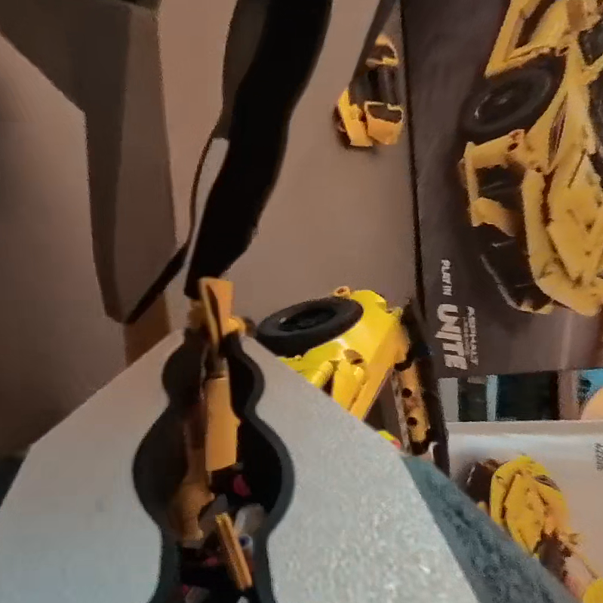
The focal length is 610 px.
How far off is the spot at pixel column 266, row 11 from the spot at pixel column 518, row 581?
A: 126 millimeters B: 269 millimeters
A
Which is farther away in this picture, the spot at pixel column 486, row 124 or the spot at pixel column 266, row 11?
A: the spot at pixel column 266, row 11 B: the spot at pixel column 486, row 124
B
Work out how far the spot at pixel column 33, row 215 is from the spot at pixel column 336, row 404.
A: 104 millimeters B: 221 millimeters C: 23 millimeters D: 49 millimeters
A
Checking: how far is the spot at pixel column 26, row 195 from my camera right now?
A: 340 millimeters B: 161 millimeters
B
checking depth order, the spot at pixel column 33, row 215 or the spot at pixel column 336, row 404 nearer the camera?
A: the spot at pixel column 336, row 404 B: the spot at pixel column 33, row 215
A
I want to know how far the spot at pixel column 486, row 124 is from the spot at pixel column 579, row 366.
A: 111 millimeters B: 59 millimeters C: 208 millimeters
C
